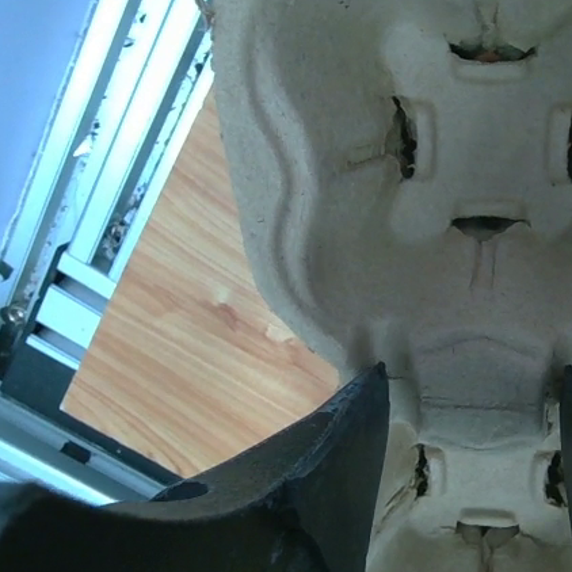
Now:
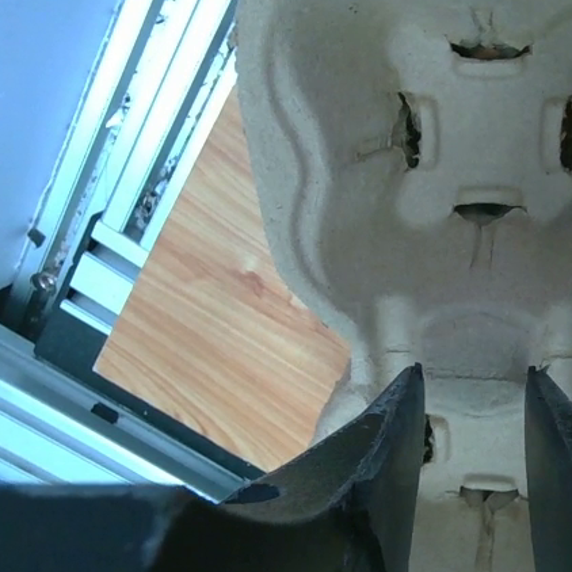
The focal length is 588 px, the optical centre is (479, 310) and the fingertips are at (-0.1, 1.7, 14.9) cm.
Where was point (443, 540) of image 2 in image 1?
out of view
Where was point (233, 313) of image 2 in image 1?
[206, 347]
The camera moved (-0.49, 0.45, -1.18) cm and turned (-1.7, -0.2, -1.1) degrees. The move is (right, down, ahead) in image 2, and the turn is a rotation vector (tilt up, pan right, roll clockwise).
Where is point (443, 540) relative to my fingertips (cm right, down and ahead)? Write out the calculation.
Same point in image 1: out of view, so can't triangulate
Estimated depth ≈ 19.1 cm
Right of the camera = (x - centre x) × depth / focal length = (443 - 479) × 19.1 / 588 = -1.2 cm
Down from the camera = (y - centre y) × depth / focal length = (540 - 310) × 19.1 / 588 = 7.5 cm
Offset = (right, down, depth) - fingertips = (-1.2, 7.5, 19.1) - (-0.1, 1.7, 14.9) = (-1.1, 5.8, 4.2) cm
Would the fingertips close on that exact spot? no
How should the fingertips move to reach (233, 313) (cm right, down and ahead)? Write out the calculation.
Same point in image 1: (206, 347)
Lens distortion: small
With the camera's turn undone = (206, 347) rotated by (1.7, 0.2, 1.1) degrees = (208, 324)
Parallax in x = 208 - 233 = -25 px
Pixels from centre = 208 - 479 = -271 px
Depth = (focal length × move right - pixels from centre × move ahead) / parallax = (588 × (-0.49) - (-271) × (-1.18)) / (-25) = (-288.12 - 319.78) / (-25) = -607.9 / (-25) = 24.3 cm
Right of the camera = (x - centre x) × depth / focal length = (233 - 479) × 24.3 / 588 = -10.2 cm
Down from the camera = (y - centre y) × depth / focal length = (313 - 310) × 24.3 / 588 = 0.1 cm
Offset = (right, down, depth) - fingertips = (-10.2, 0.1, 24.3) - (-0.1, 1.7, 14.9) = (-10.1, -1.6, 9.4) cm
Would the fingertips close on that exact spot? no
